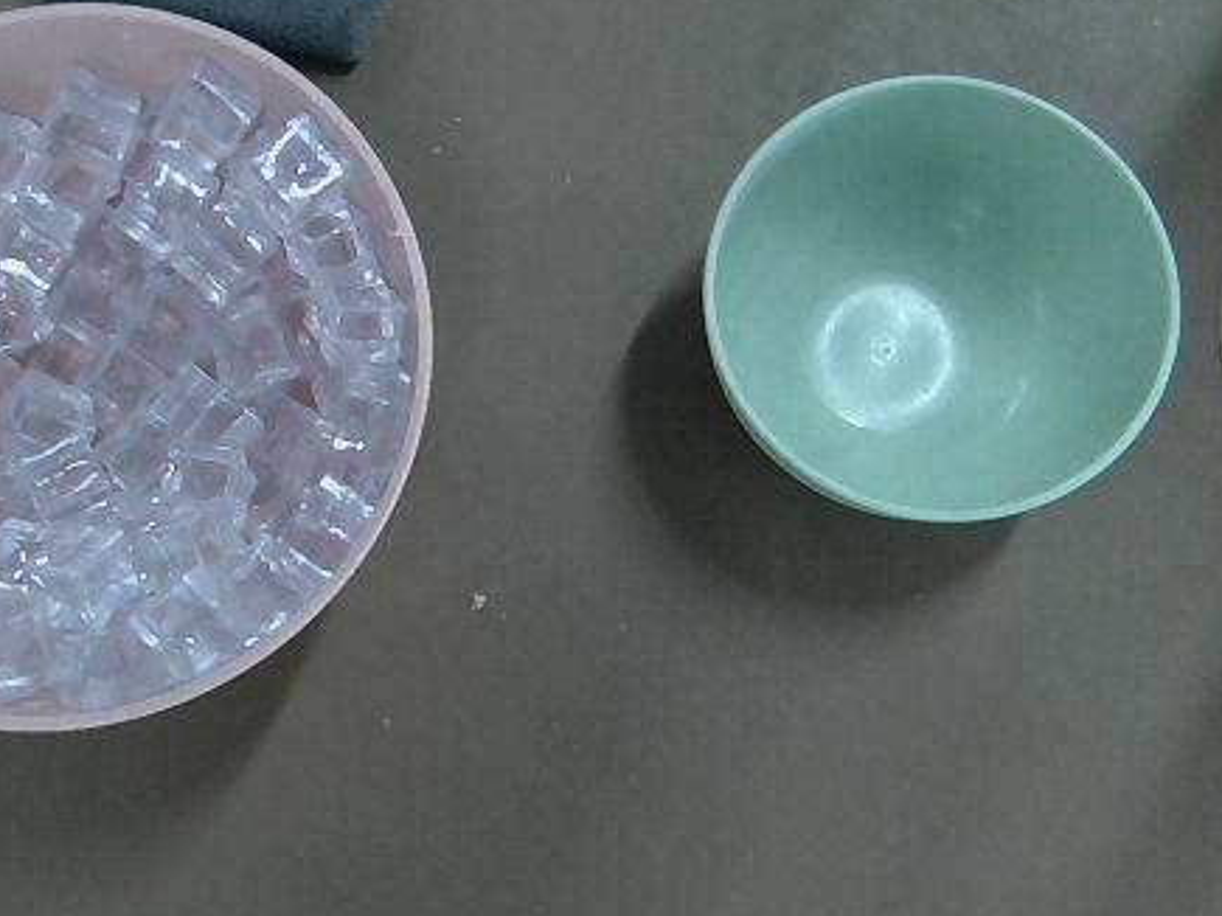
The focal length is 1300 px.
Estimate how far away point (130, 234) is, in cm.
38.7
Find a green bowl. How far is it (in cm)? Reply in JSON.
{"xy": [939, 290], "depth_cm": 41.6}
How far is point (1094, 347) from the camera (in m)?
0.385
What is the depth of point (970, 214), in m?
0.406
